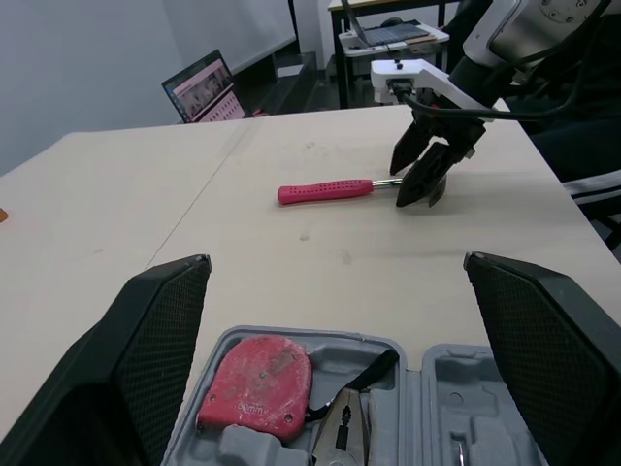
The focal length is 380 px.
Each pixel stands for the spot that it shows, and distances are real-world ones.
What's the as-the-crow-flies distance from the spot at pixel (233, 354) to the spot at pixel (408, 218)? 8 in
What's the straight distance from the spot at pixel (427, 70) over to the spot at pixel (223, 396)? 11 in
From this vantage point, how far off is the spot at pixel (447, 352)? 9 in
